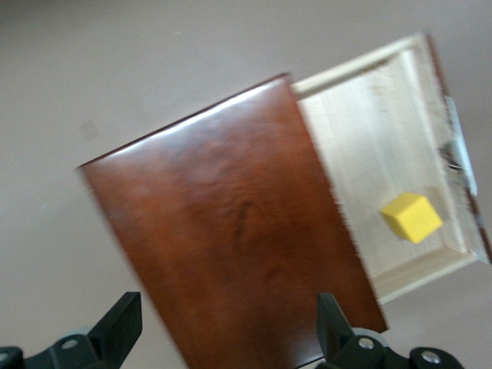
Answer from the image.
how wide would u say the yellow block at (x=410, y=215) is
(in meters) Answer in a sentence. The estimated width of the yellow block at (x=410, y=215) is 0.062m.
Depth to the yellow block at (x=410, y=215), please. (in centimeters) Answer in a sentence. The yellow block at (x=410, y=215) lies at roughly 40.4cm from the camera.
